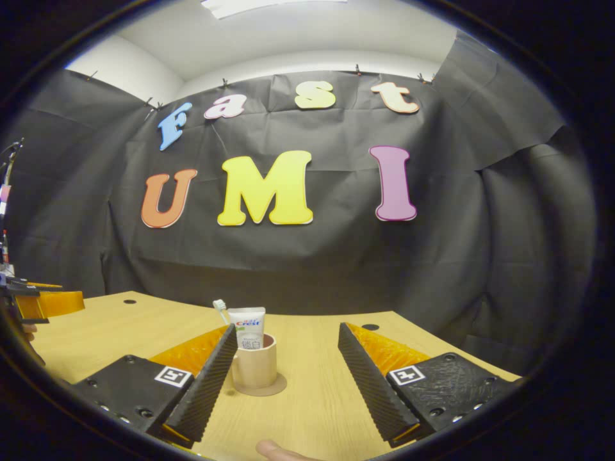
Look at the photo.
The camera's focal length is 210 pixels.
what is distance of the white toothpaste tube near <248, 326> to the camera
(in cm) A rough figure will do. ~24 centimeters
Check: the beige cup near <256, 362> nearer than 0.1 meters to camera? no
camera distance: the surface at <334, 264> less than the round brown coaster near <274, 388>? no
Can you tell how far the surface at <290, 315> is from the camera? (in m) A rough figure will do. ~0.65 meters
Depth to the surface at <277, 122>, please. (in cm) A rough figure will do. ~83 centimeters
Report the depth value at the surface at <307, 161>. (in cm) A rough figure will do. ~76 centimeters
